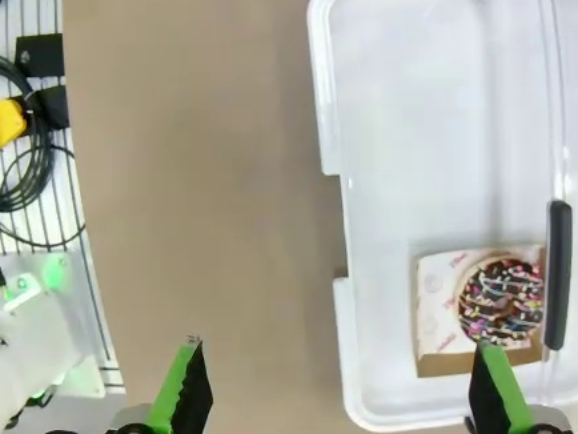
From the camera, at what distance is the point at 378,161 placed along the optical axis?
43.3 centimetres

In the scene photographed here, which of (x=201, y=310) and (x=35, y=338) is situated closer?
(x=201, y=310)

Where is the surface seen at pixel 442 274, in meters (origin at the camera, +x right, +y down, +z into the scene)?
(0.148, 0.056, 0.447)

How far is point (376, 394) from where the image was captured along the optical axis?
1.570ft

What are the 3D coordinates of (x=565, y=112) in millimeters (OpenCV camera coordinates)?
(266, -103, 407)

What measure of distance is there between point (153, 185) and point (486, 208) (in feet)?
1.059

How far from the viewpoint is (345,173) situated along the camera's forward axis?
0.433m

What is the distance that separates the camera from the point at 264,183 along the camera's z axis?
45.4 centimetres

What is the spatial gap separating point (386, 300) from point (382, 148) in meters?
0.147

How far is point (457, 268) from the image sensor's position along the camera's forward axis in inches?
17.28

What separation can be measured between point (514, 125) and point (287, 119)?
0.215m

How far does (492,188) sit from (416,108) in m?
0.105

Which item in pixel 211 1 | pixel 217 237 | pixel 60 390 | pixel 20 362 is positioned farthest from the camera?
pixel 60 390

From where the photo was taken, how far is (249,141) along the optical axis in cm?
44.6

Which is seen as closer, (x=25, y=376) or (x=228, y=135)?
(x=228, y=135)

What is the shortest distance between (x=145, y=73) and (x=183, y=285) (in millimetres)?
214

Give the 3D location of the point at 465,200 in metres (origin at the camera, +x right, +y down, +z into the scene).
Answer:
(0.165, -0.016, 0.433)

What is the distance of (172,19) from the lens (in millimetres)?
426

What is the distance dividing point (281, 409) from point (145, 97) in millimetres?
357

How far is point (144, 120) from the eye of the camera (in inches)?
17.72

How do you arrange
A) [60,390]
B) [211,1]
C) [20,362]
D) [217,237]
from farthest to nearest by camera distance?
[60,390], [20,362], [217,237], [211,1]

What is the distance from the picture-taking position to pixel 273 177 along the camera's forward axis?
0.452 metres

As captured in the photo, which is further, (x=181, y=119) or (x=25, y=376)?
(x=25, y=376)
